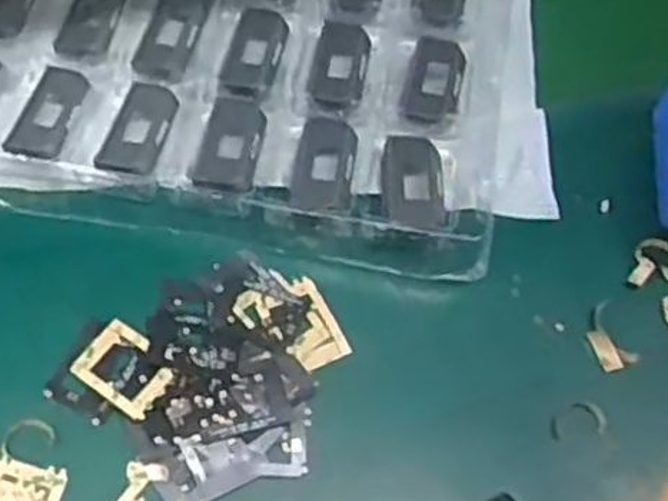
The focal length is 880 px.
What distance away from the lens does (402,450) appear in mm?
491

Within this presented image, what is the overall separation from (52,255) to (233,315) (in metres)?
0.115

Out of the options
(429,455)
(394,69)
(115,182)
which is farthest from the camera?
(394,69)

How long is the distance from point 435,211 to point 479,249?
3.7cm

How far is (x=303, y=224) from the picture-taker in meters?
0.540

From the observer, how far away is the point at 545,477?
492 millimetres

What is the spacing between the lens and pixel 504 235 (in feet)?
1.827

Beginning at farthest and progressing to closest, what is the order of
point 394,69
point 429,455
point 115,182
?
point 394,69 > point 115,182 > point 429,455

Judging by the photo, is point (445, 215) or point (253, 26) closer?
point (445, 215)

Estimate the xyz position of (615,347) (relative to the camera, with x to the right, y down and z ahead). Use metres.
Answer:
(0.166, 0.057, 0.529)

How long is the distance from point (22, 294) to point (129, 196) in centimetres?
9.0

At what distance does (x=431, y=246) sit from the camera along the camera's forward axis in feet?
1.723

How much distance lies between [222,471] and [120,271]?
0.137 meters

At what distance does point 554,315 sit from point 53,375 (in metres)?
0.296

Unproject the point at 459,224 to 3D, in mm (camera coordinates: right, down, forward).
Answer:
(74, -15, 529)

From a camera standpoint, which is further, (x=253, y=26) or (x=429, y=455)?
(x=253, y=26)

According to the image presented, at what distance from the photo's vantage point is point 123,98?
581 mm

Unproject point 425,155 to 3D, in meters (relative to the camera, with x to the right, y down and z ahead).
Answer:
(0.057, -0.059, 0.560)

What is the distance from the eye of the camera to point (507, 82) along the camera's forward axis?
2.035ft

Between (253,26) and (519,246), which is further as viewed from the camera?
(253,26)

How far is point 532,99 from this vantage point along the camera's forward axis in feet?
2.046

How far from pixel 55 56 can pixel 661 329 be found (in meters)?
0.431

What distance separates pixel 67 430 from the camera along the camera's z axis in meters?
0.468
